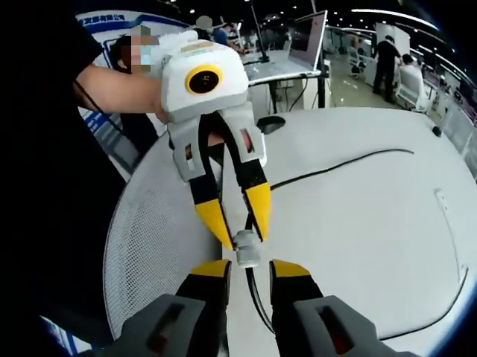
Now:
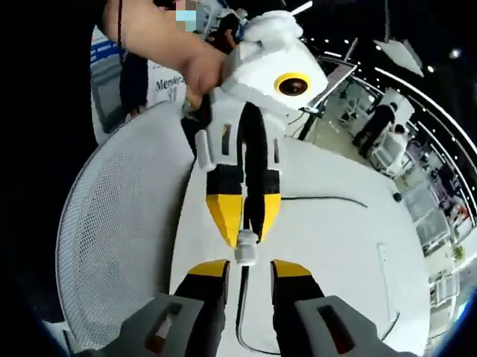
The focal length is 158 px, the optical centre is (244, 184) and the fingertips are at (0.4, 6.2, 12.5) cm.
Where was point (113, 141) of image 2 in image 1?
[133, 183]
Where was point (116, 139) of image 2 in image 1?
[135, 180]
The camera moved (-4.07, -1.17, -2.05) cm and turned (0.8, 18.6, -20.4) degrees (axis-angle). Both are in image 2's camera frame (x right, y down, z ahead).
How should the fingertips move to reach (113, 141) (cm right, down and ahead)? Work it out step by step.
Match in image 1: (133, 183)
Lens distortion: too large to triangulate
Depth by eye ≈ 17.3 cm
Right of the camera ≈ -20.1 cm
Down from the camera ≈ -6.6 cm
Offset = (right, down, depth) - fingertips = (-20.1, -6.6, 17.3) - (0.4, 6.2, 12.5) = (-20.5, -12.8, 4.8) cm
Between the fingers? no
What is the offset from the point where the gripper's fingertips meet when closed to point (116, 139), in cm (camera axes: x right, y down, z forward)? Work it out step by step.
Match in image 1: (135, 180)
Lens distortion: too large to triangulate
Depth by eye ≈ 17.8 cm
Right of the camera ≈ -20.0 cm
Down from the camera ≈ -7.0 cm
Offset = (right, down, depth) - fingertips = (-20.0, -7.0, 17.8) - (0.4, 6.2, 12.5) = (-20.4, -13.2, 5.3) cm
Between the fingers? no
